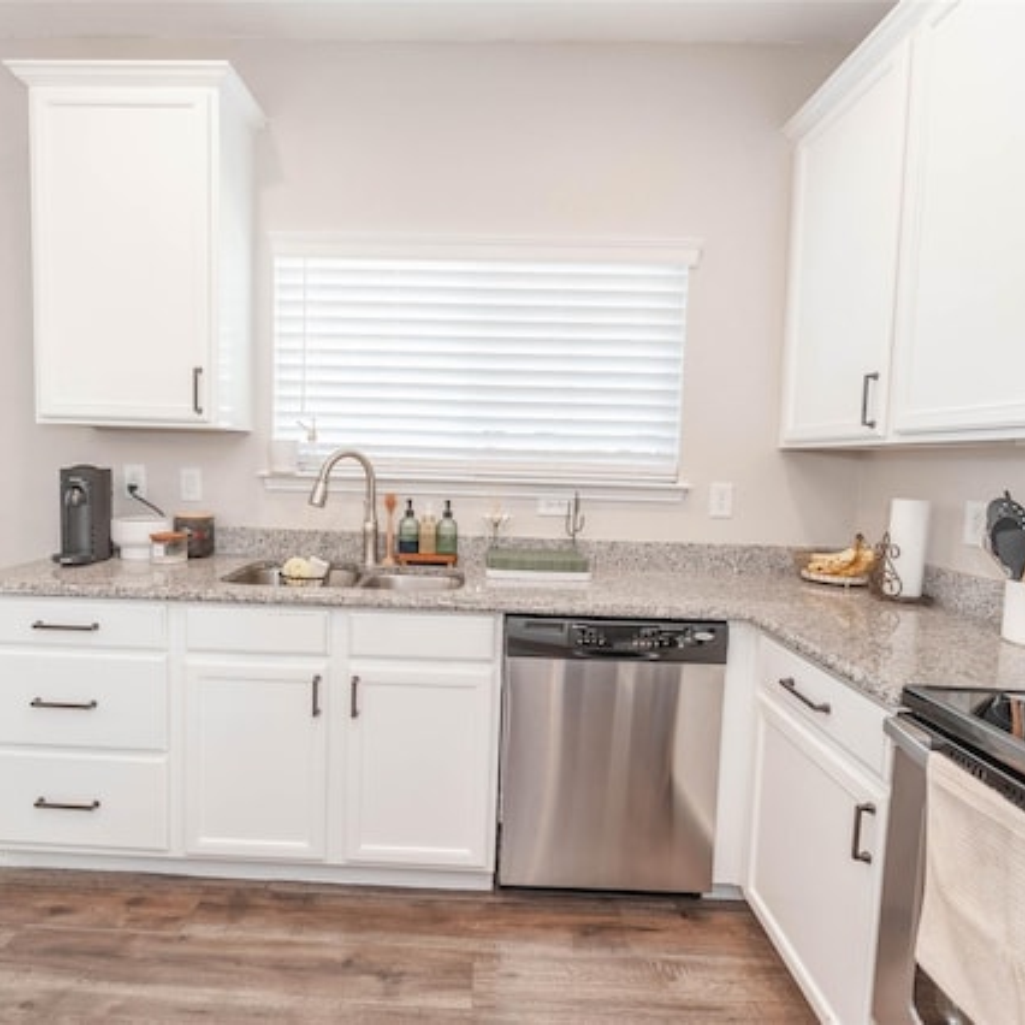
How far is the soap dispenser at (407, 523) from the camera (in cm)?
262.1
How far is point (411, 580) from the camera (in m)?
2.521
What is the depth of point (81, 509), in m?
2.449
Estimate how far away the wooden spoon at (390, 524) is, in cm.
267.8
